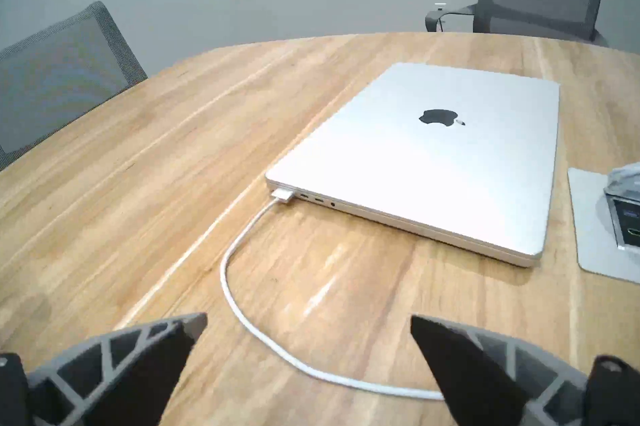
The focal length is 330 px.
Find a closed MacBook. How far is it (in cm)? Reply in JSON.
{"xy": [440, 162], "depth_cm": 26.7}
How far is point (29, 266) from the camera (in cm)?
28.1
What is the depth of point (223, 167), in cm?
34.9
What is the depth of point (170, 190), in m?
0.332
